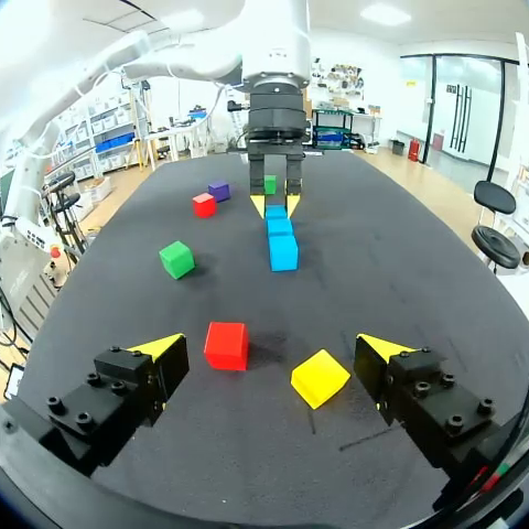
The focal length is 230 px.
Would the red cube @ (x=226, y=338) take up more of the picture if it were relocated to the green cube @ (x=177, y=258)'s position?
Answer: no
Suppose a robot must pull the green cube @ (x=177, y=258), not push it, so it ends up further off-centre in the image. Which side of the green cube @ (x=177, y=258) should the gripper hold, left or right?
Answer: left
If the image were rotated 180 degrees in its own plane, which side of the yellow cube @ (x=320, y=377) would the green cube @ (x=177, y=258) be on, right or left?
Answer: right
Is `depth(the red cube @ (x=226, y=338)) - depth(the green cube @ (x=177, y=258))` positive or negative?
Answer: negative
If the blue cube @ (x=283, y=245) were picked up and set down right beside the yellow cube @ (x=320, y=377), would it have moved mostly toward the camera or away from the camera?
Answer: toward the camera
